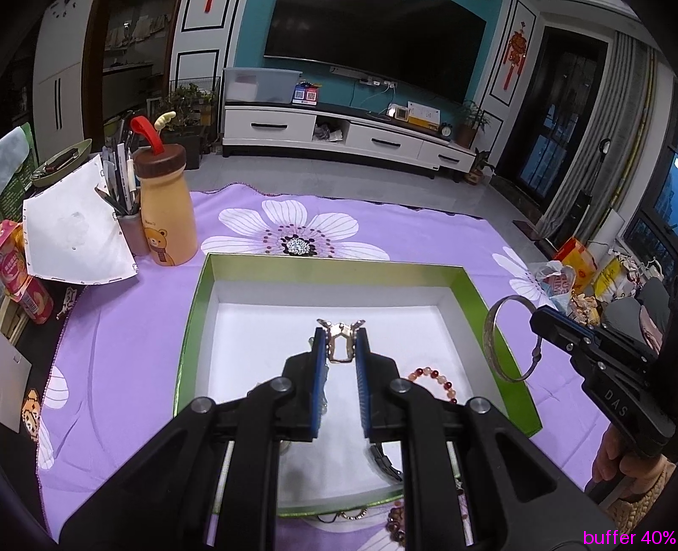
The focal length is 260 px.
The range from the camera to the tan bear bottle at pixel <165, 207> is 235 mm.
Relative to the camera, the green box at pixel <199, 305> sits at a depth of 188 mm.
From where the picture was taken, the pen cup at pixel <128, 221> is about 236 mm away.
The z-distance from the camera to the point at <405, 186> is 1755 mm.
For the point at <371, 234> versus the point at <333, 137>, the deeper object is the point at <333, 137>.
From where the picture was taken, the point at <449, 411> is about 65 mm away.
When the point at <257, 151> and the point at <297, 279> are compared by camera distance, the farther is the point at <257, 151>.
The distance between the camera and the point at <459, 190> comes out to 2052 mm.
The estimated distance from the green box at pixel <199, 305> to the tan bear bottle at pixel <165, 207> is 133 mm.
